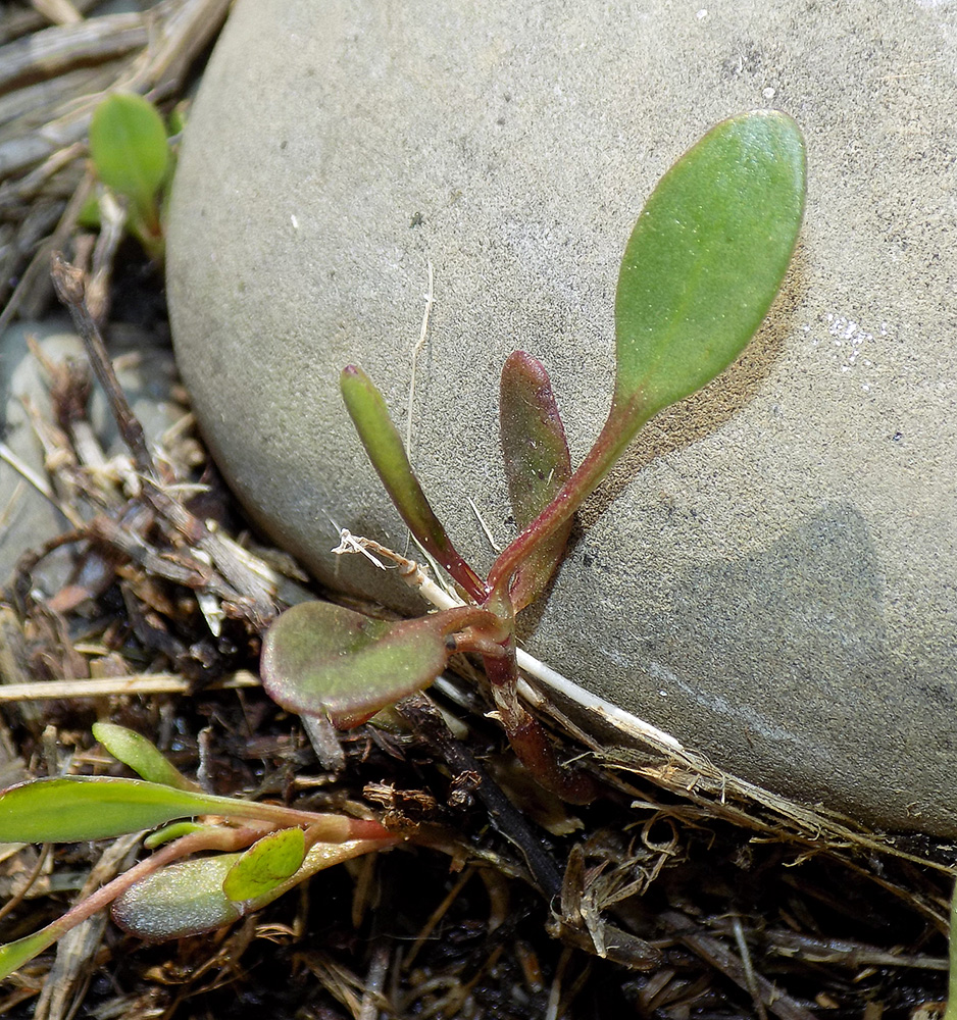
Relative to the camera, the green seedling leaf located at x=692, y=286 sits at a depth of 7.3 centimeters.
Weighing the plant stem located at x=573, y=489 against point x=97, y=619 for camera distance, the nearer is the plant stem located at x=573, y=489.
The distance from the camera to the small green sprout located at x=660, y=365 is 7.3 centimeters.
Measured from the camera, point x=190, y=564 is 9.1 centimeters away.
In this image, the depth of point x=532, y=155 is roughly 8.1 centimeters.
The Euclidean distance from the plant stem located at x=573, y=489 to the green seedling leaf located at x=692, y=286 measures 1.1 centimeters.
